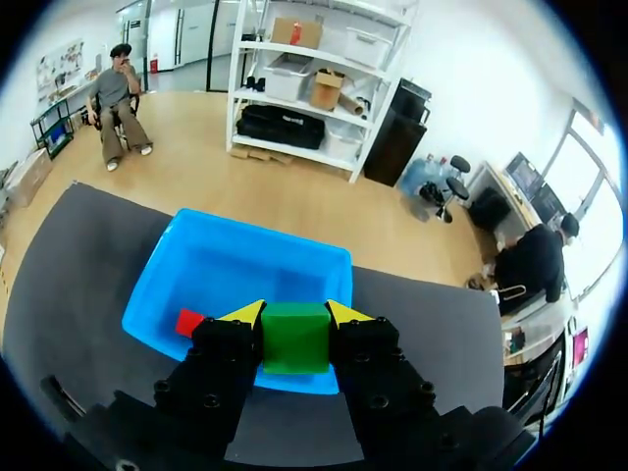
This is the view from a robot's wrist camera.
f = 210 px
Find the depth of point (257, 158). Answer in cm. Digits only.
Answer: 166.9
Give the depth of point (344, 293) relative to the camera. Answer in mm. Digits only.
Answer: 217
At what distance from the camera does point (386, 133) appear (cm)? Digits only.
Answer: 144.8
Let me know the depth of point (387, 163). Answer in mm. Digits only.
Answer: 1652
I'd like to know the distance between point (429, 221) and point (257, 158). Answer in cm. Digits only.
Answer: 164.4
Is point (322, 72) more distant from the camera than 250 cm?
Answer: No.
